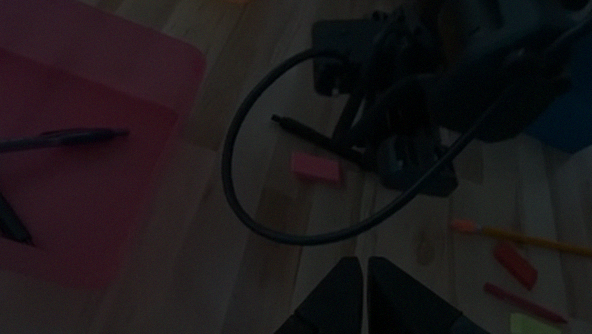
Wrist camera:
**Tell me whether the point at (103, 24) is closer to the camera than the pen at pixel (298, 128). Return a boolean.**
True

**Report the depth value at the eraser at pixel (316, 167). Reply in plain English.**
0.406 meters or so.

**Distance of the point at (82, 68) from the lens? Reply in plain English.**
The depth is 0.390 meters.

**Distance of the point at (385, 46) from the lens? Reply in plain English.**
Maybe 0.304 meters.

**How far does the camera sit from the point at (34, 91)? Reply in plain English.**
Approximately 0.371 meters.

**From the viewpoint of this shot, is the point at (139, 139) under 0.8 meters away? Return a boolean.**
True

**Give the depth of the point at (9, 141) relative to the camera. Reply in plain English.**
About 0.326 meters from the camera.

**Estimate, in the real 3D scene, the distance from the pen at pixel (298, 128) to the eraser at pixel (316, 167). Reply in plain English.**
0.043 meters or so.

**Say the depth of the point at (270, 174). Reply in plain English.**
Close to 0.392 meters.

